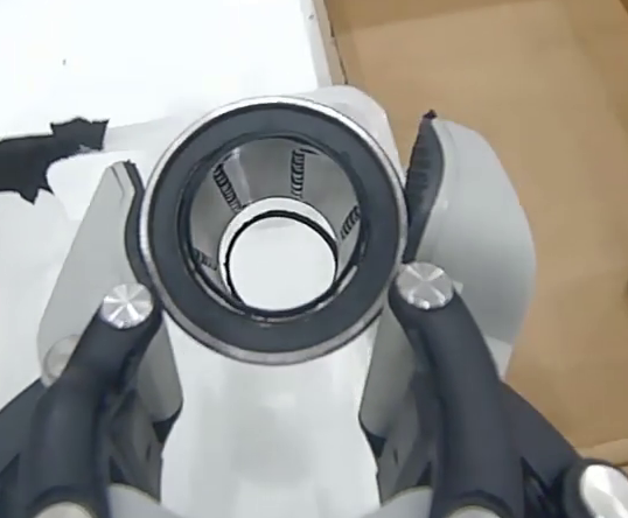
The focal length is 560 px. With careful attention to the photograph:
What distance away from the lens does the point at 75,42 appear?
1.227ft

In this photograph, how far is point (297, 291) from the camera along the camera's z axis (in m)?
0.30

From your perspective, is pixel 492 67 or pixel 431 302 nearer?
pixel 431 302

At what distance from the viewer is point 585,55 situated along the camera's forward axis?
337 mm

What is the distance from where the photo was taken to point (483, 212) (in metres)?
0.10

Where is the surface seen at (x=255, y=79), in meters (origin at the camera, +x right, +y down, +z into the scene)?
(-0.041, -0.116, 0.351)

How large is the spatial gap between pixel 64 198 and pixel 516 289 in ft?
0.72

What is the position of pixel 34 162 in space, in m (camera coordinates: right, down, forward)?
(-0.121, -0.040, 0.229)

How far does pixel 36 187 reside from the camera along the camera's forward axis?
0.24 meters

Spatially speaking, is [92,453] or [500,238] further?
[500,238]

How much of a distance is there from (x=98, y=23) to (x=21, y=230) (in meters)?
0.19

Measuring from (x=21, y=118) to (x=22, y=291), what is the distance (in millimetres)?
126

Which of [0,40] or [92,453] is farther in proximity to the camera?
[0,40]

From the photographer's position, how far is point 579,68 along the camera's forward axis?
33.4 centimetres

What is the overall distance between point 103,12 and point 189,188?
351 mm

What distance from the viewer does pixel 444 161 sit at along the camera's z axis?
0.11m

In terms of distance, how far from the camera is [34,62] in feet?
1.21
